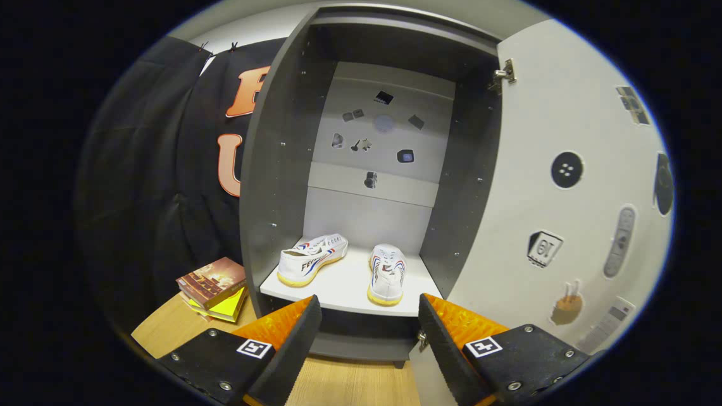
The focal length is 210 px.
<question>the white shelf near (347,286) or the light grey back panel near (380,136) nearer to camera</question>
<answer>The white shelf.</answer>
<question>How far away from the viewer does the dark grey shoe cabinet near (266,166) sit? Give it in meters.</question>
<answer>About 0.306 m.</answer>
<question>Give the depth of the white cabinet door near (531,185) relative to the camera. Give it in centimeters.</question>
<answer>About 17.4 cm.</answer>
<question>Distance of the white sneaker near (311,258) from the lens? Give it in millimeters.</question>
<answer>About 357 mm.</answer>
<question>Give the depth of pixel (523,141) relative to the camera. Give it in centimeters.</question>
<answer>About 18.8 cm.</answer>
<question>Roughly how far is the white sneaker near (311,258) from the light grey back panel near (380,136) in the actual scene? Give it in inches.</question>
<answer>About 15.4 in.</answer>
